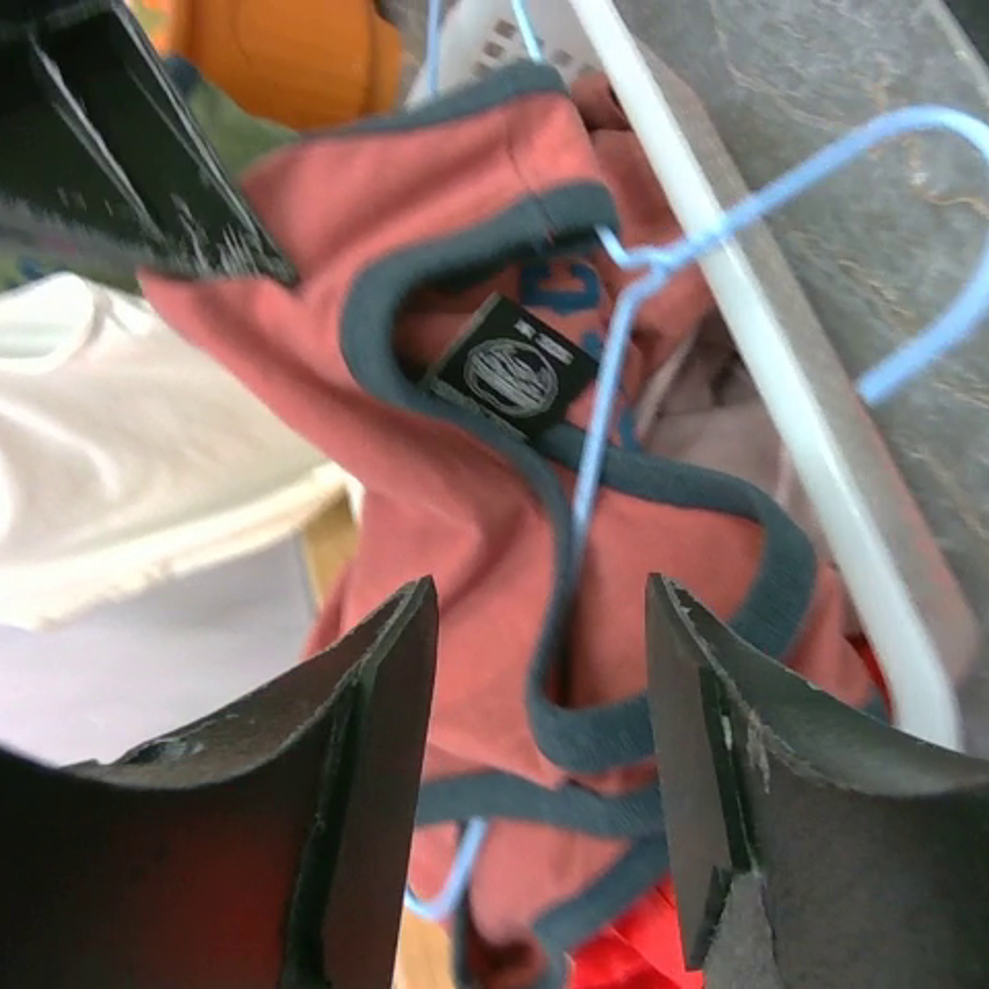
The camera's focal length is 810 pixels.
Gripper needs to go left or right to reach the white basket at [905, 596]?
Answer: right
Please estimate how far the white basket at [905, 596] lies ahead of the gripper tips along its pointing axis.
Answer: 21 mm
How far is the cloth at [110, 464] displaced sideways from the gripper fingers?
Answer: left 251 mm
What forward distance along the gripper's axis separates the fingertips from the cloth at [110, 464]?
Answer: 228 mm
